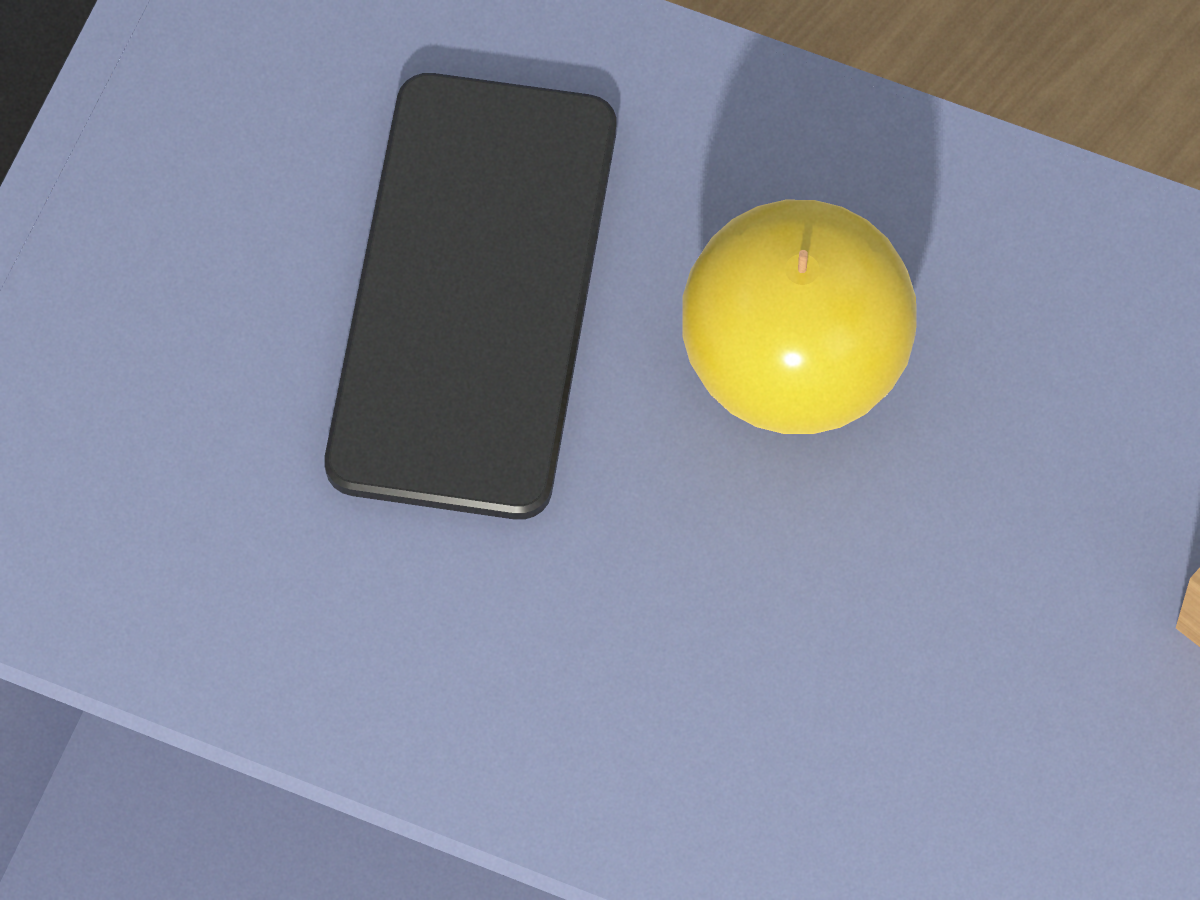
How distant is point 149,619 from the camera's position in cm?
132.7

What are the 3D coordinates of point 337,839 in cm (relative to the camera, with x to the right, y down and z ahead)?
(-9.5, 14.0, 162.2)

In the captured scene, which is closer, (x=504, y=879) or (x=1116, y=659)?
(x=1116, y=659)

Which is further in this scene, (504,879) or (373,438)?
(504,879)

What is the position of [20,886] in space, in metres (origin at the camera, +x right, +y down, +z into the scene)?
(-0.208, 0.157, 1.616)

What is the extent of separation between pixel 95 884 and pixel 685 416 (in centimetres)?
37.5

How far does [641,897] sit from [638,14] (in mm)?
288

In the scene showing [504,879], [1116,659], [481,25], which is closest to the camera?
[1116,659]

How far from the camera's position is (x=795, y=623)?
4.345 ft

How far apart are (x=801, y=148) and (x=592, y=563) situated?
152mm

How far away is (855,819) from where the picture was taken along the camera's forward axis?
130.0cm

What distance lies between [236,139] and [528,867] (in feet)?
0.831

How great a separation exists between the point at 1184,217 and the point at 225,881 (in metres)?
0.454

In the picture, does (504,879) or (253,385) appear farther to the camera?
(504,879)

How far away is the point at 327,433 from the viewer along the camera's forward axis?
1351 mm

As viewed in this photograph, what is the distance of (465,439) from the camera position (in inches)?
52.77

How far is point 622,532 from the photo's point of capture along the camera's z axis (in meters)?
1.337

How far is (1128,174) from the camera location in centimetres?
138.3

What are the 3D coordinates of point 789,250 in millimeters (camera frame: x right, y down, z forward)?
(55, -58, 1303)

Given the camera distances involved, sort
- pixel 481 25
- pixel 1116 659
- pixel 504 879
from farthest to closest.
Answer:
1. pixel 504 879
2. pixel 481 25
3. pixel 1116 659

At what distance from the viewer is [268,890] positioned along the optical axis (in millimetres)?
1615

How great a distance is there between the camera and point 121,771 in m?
1.634

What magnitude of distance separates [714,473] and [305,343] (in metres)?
0.131
